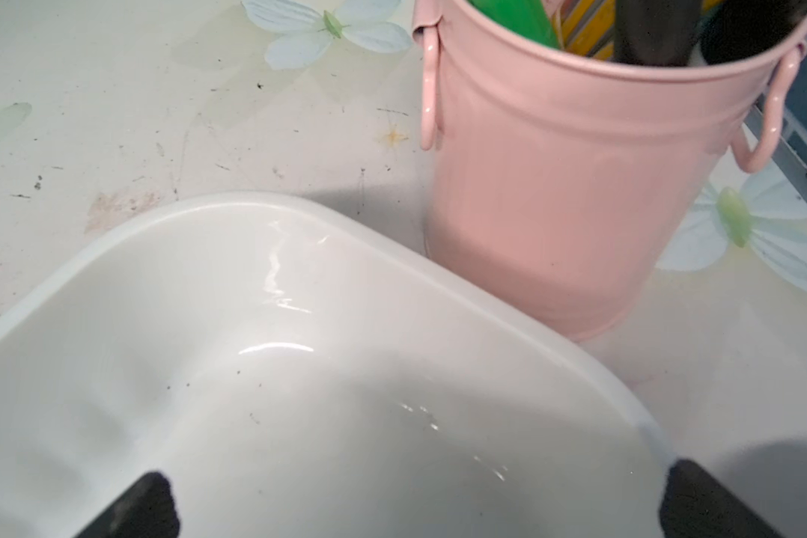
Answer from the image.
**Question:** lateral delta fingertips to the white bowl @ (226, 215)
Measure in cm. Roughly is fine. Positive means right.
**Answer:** -6

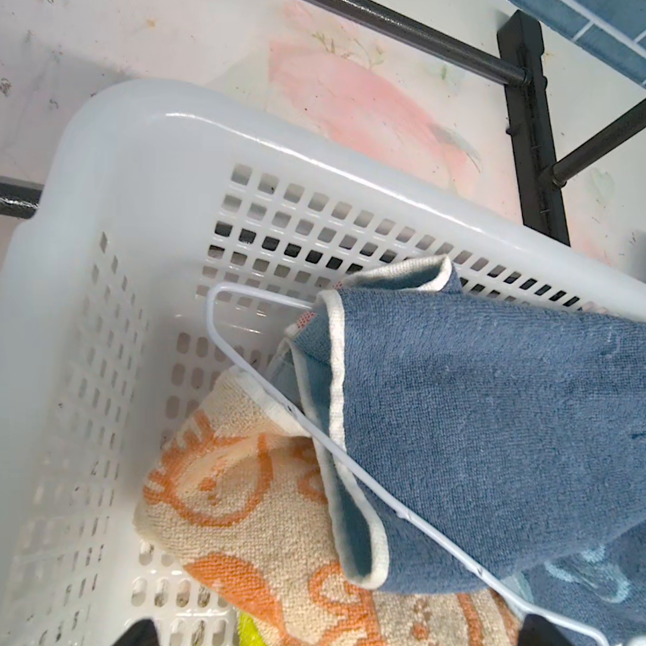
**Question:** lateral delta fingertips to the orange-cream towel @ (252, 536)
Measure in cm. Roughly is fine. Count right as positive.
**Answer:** -3

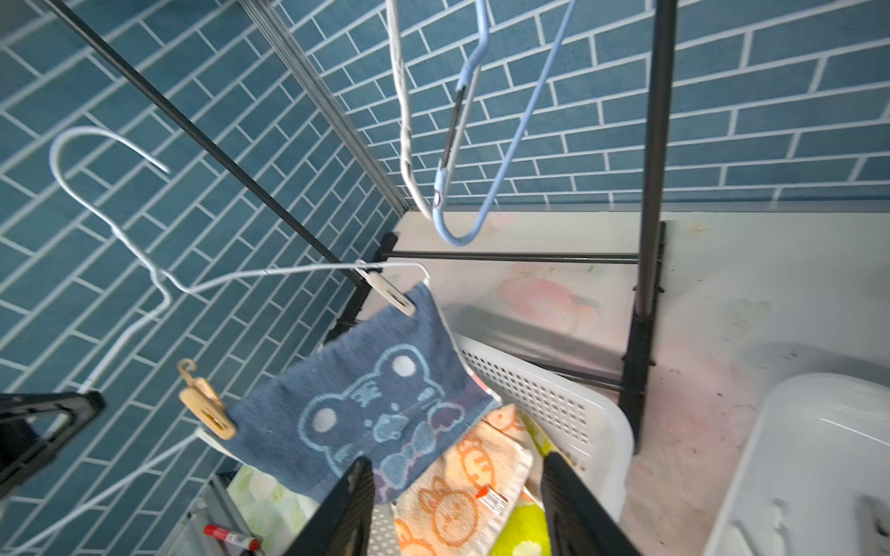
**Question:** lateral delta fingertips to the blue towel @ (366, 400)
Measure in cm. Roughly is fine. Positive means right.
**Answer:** -9

